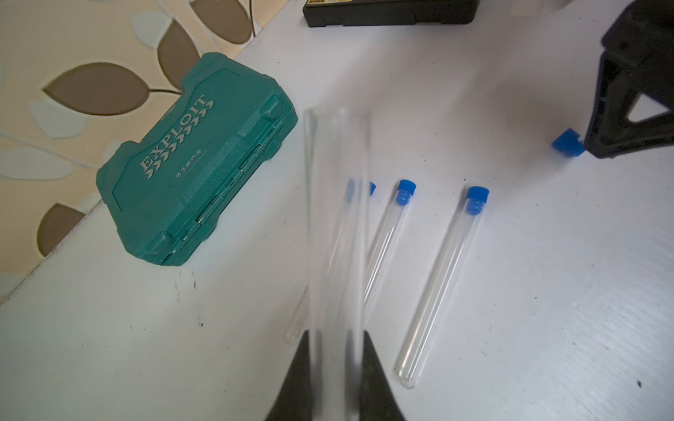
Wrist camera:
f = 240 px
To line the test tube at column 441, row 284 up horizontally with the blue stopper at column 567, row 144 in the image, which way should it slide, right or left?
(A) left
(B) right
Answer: (B)
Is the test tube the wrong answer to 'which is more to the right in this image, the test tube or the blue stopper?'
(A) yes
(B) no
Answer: (A)
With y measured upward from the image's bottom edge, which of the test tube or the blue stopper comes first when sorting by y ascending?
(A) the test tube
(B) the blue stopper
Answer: (A)
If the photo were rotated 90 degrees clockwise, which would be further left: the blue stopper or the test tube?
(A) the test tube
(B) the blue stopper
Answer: (A)
